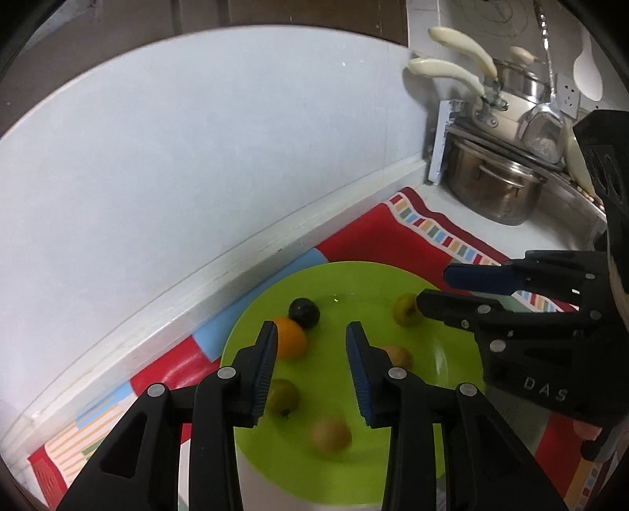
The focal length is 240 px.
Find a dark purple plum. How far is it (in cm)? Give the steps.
Pixel: (304, 311)
Edges: (291, 302), (318, 323)
Apparent size = sqrt((318 - 291)^2 + (323 - 302)^2) = 34 px
True size: about 3.0 cm
Distance from the camera = focal length * true size / apparent size = 240 * 3.0 / 34 = 21.2 cm
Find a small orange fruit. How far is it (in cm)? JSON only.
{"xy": [291, 338], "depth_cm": 18.3}
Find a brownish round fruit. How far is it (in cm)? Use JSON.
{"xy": [330, 434], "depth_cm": 13.7}
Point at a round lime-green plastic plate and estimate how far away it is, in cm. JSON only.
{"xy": [452, 354], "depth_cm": 17.3}
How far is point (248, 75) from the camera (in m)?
0.131
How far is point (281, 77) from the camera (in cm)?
14.8
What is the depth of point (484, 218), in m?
0.327
